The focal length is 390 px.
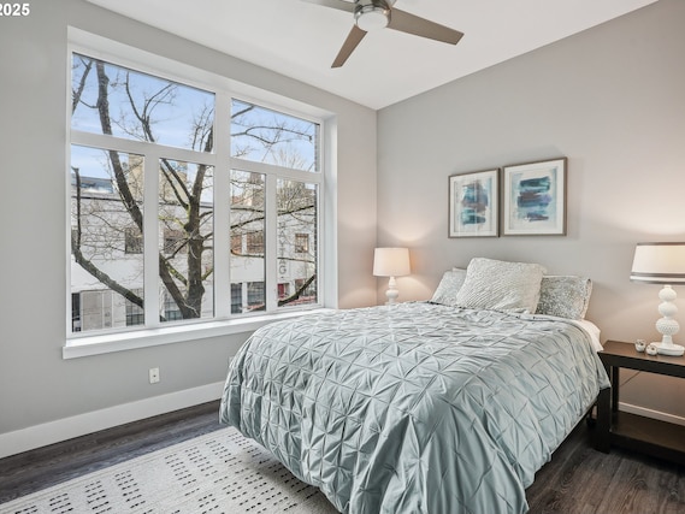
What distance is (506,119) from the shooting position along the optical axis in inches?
132

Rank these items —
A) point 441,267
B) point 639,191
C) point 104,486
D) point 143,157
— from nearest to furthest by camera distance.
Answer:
1. point 104,486
2. point 639,191
3. point 143,157
4. point 441,267

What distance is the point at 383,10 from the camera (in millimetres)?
2154

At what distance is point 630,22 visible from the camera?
8.70ft

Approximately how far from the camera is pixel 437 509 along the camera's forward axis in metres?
1.22

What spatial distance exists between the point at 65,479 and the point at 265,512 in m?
1.14

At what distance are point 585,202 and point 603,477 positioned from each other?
185cm

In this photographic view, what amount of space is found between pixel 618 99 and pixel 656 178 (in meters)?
0.64

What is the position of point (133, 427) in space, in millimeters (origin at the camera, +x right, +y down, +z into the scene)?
(-1422, 1166, 2741)

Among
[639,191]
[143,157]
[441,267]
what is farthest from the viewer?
[441,267]

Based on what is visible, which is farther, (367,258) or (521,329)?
(367,258)

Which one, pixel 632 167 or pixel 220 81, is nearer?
pixel 632 167

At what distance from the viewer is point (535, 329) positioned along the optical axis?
2165 mm

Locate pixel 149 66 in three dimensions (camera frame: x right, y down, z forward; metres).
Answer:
(-1.49, -1.48, 3.12)

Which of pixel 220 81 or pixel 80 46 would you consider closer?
pixel 80 46

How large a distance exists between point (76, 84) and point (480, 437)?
3343 mm

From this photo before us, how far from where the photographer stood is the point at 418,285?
4120 millimetres

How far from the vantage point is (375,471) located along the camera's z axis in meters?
1.40

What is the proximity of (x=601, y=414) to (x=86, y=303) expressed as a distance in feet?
11.4

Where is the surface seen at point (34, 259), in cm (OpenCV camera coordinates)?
(-188, 2, 250)

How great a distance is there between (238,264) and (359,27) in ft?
7.27

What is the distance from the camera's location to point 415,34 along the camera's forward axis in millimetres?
2371

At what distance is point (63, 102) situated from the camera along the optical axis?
259 centimetres
